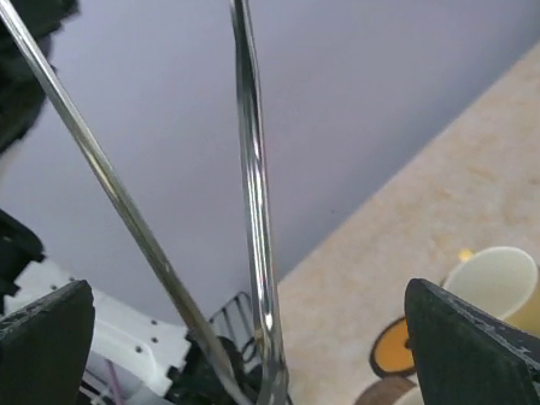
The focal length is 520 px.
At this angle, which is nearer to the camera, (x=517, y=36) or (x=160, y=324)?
(x=160, y=324)

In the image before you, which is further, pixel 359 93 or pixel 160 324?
pixel 359 93

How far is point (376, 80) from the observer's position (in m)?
0.853

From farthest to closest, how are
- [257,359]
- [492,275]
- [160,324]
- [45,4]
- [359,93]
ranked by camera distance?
[359,93], [257,359], [160,324], [492,275], [45,4]

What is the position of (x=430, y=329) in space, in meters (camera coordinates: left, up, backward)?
(-0.040, -0.032, -0.129)

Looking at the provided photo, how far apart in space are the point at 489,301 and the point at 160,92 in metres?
0.549

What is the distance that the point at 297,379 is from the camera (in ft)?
2.133

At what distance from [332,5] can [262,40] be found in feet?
0.394

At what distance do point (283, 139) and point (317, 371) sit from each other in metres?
0.376

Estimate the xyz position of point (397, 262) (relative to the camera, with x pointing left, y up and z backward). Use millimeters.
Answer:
(-166, -78, -683)

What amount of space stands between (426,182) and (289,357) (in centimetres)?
32.0

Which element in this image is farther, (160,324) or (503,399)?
(160,324)

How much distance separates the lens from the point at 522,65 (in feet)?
2.675

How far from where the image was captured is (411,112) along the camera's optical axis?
2.897 feet

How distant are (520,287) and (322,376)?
28.9 centimetres

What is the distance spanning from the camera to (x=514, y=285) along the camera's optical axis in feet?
1.364

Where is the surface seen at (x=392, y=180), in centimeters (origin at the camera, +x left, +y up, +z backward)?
(-19.7, 3.5, -84.3)

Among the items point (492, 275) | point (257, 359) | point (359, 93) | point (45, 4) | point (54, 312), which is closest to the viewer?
point (54, 312)

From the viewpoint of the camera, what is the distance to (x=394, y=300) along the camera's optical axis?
2.076 feet

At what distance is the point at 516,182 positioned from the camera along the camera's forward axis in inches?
25.04

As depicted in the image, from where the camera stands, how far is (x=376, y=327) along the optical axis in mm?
620

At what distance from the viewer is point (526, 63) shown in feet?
2.664

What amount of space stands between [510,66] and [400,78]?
205mm
